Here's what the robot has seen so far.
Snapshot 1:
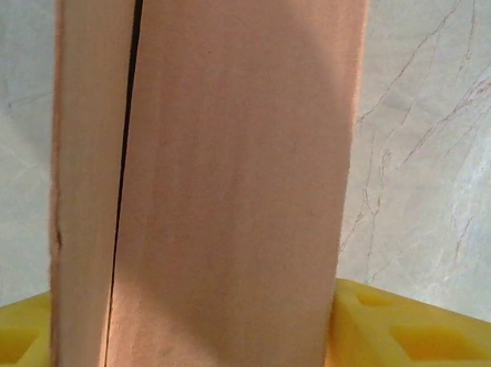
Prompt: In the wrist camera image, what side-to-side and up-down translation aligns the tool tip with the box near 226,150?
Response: 2 millimetres to the right and 39 millimetres up.

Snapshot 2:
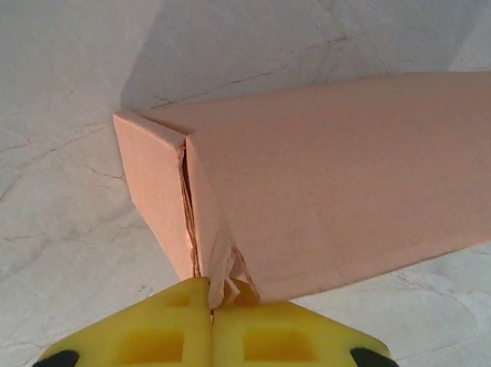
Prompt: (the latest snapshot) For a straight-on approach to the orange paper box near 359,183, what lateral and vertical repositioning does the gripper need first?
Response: 34 millimetres to the right and 19 millimetres up.

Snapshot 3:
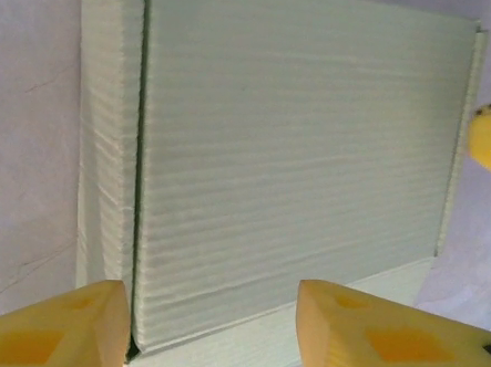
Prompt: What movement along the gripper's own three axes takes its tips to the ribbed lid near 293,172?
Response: 25 millimetres to the right, 4 millimetres up and 48 millimetres forward.

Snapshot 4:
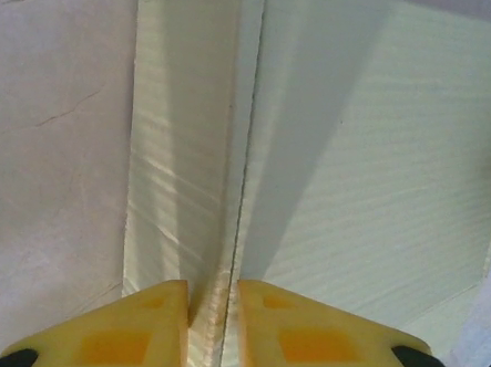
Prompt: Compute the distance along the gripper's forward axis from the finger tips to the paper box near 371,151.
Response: 29 millimetres.

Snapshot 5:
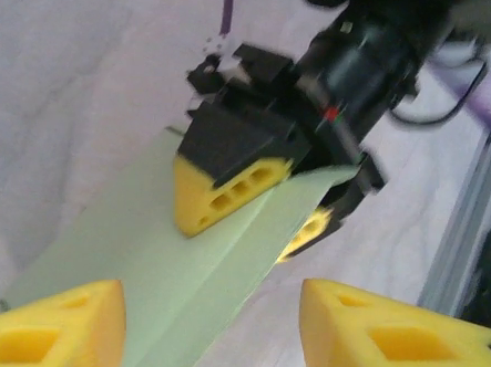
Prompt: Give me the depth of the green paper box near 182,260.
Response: 211 millimetres.

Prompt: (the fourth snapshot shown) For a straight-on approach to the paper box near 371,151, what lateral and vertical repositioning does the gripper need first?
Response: 40 millimetres to the right and 22 millimetres up.

